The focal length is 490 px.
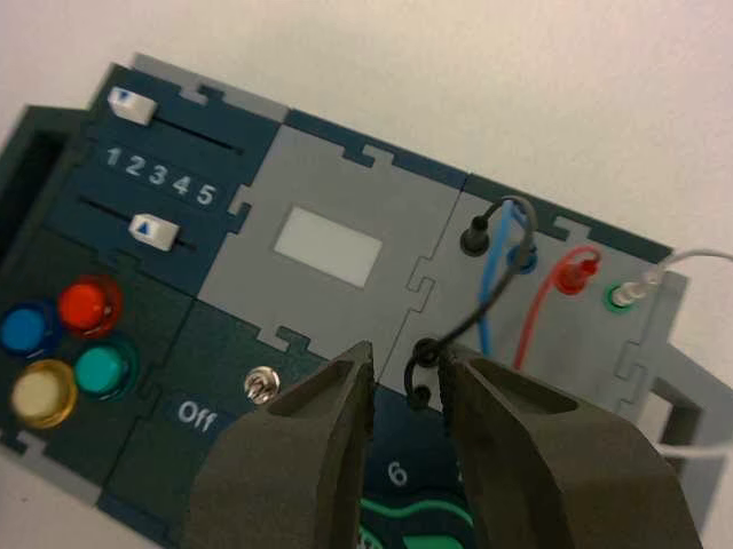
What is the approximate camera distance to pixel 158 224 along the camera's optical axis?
235 mm

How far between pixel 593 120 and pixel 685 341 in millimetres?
151

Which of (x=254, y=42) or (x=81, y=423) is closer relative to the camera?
(x=81, y=423)

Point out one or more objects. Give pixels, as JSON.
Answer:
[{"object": "black wire", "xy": [529, 232]}]

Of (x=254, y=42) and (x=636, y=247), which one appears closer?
(x=636, y=247)

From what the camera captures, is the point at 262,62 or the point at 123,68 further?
the point at 262,62

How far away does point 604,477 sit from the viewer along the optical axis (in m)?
0.069

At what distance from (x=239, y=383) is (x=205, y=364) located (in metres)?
0.020

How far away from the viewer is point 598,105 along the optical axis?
31.6 cm

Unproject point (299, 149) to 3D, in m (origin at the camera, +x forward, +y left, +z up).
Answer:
(0.247, 0.034, 0.064)

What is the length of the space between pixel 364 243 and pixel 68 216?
158mm

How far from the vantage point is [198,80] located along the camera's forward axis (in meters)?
0.262

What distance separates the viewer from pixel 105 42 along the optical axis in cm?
37.7

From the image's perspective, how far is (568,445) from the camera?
0.075 m

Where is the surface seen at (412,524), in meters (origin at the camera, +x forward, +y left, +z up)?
(0.189, -0.018, -0.098)

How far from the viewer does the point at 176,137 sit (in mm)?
258

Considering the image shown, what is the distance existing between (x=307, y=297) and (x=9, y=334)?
14.8cm

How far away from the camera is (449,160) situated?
0.324 m
